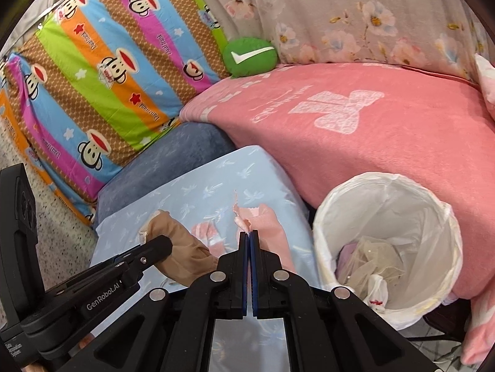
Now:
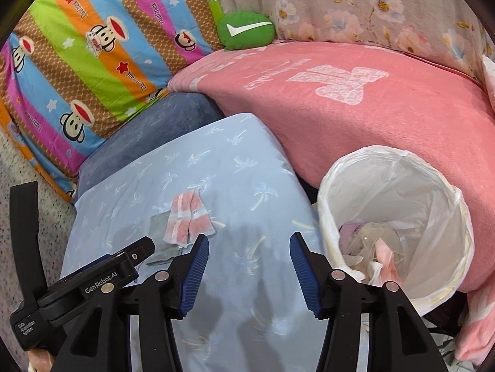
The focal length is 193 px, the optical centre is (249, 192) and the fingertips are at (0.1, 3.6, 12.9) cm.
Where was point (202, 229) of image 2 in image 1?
[217, 254]
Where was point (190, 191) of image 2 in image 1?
[206, 222]
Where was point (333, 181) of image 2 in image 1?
[328, 209]
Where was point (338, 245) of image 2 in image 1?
[330, 265]
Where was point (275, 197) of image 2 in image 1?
[279, 225]
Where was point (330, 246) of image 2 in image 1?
[322, 266]
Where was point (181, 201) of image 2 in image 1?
[199, 230]
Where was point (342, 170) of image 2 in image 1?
[337, 198]
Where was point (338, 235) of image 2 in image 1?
[330, 256]
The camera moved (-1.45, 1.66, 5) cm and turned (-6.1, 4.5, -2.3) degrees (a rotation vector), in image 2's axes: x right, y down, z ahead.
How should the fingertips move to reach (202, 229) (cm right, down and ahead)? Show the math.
Match in image 1: (217, 254)
Lens distortion: small
Without the rotation = (217, 254) rotated by (6.1, -4.5, 2.3) degrees = (200, 231)
Parallax in x = 200 − 202 = -2 px, too small to triangulate
Depth ≈ 26.4 cm
Right of the camera ≈ -6.6 cm
Down from the camera ≈ 5.2 cm
Offset = (right, down, depth) − fingertips = (-6.6, 5.2, 26.4) − (0.1, 3.6, 12.9) = (-6.7, 1.6, 13.5) cm
If I closed now, would that point be between the fingertips? no
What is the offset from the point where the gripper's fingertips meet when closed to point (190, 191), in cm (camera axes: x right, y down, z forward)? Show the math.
Match in image 1: (206, 222)
Lens distortion: small
Without the rotation = (206, 222) rotated by (6.1, -4.5, 2.3) degrees = (190, 200)
Parallax in y = 200 − 191 = 9 px, too small to triangulate
Depth ≈ 31.7 cm
Right of the camera ≈ -10.0 cm
Down from the camera ≈ -0.1 cm
Offset = (right, down, depth) − fingertips = (-10.0, -0.1, 31.7) − (0.1, 3.6, 12.9) = (-10.1, -3.7, 18.8) cm
If I closed now, would that point be between the fingertips? no
